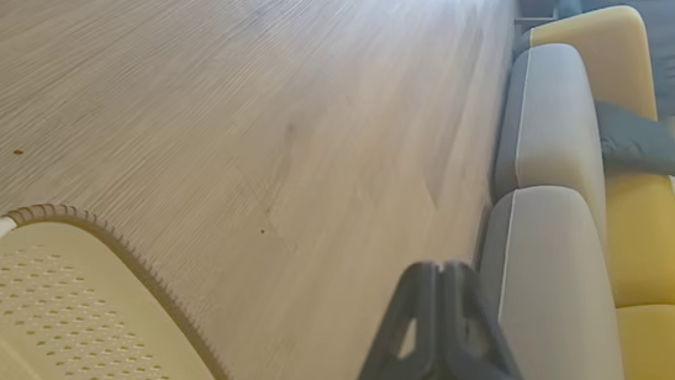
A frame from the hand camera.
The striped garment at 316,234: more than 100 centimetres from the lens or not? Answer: I can't find the striped garment in this picture.
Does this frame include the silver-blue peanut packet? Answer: no
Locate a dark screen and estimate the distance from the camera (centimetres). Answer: I can't tell, because I don't see any dark screen.
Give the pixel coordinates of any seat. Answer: 552,300
